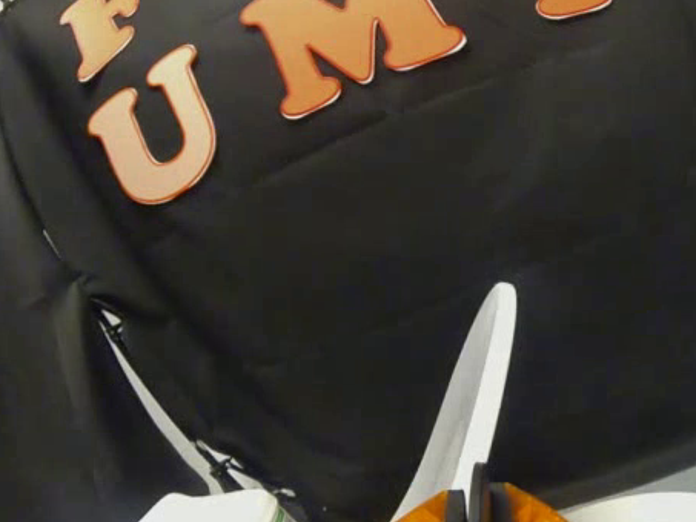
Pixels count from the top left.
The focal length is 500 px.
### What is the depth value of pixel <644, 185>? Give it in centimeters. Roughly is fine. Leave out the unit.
85

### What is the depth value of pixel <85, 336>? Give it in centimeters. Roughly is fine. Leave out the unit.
121

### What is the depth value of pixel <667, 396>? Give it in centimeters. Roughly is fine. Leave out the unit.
94

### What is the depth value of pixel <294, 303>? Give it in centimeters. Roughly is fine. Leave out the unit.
111

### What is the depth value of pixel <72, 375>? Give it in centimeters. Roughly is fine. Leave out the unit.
110

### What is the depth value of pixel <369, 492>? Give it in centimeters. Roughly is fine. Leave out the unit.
124

